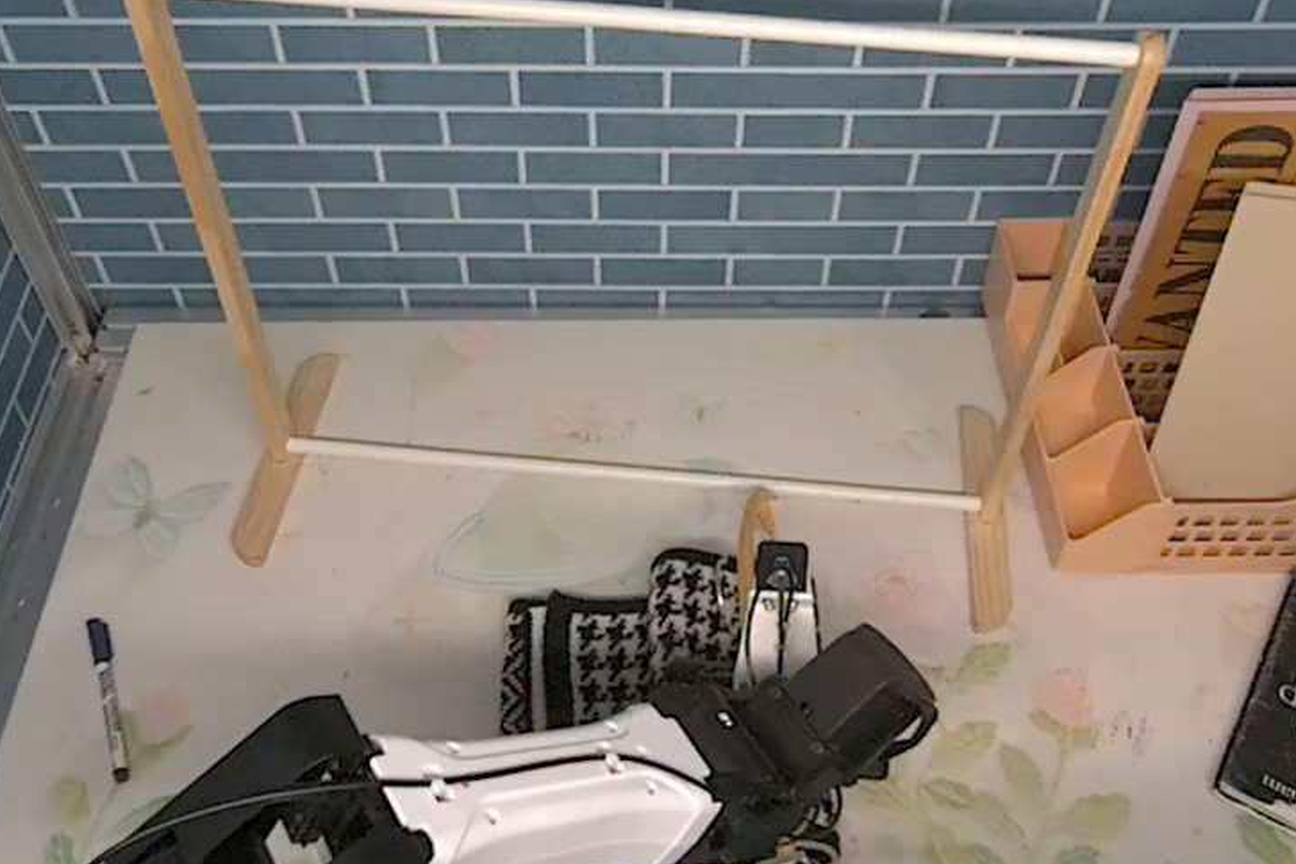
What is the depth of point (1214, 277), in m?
0.93
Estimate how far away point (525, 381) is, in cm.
120.6
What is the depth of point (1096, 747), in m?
0.96
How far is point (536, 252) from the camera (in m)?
1.22
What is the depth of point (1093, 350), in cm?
109.6
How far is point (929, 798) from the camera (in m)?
0.94
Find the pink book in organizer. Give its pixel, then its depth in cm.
(1225, 141), 96.9 cm
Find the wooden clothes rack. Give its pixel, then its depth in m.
(293, 418), 1.120 m
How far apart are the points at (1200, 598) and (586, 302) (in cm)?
59.5
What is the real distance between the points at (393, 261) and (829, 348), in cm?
41.4
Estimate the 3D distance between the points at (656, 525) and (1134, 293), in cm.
43.5
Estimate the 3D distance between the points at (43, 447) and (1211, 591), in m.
1.02
